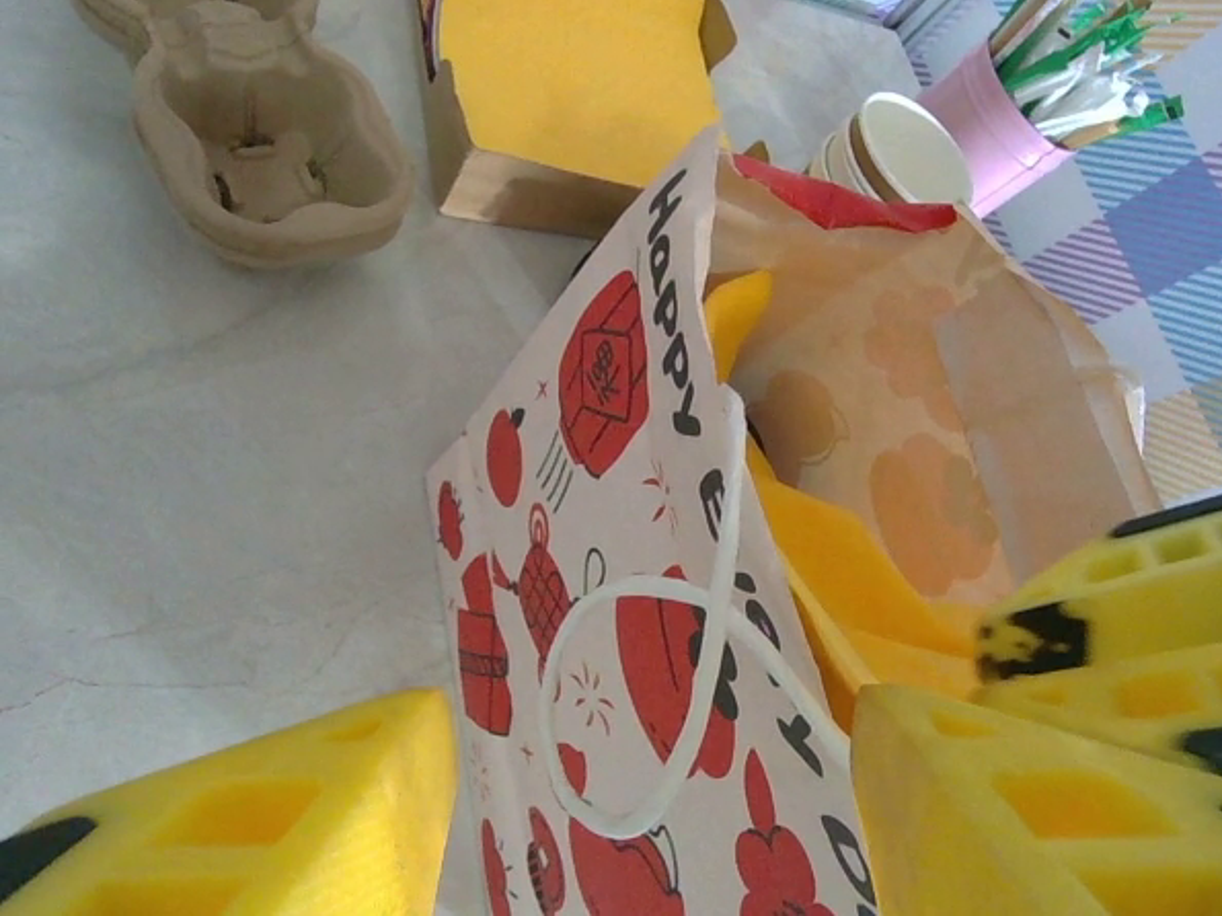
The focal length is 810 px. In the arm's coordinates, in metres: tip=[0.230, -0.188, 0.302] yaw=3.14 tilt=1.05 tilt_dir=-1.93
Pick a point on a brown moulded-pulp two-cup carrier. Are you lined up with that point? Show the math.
Brown moulded-pulp two-cup carrier: pixel (272, 144)
Spot straight below the gripper: (262, 819)
Offset right in the picture ≈ -0.060 m
Offset up in the picture ≈ 0.297 m
Picture right, in the arm's axes = (cos(yaw), sin(yaw)) = (cos(3.14), sin(3.14)) = (-1.000, 0.002)
Picture up, in the arm's axes = (-sin(yaw), cos(yaw)) = (-0.002, -1.000)
Move = offset right × picture right + offset up × picture up = -0.060 × (-1.000, 0.002) + 0.297 × (-0.002, -1.000) = (0.059, -0.297) m
Goal = tip + move = (0.230, -0.188) + (0.059, -0.297) = (0.289, -0.485) m
Distance to move = √(0.059² + (-0.297)²) = 0.303 m
Lined up (within 0.02 m)? 0.303 ≥ 0.02, so no
